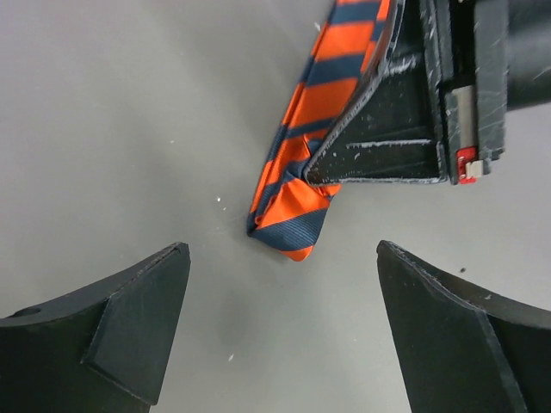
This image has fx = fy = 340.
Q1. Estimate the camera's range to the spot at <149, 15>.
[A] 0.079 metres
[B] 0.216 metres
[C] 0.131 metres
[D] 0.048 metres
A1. [B]

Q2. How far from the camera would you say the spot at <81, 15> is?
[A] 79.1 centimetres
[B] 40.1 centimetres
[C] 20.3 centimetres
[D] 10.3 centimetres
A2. [C]

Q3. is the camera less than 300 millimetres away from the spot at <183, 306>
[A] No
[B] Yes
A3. [B]

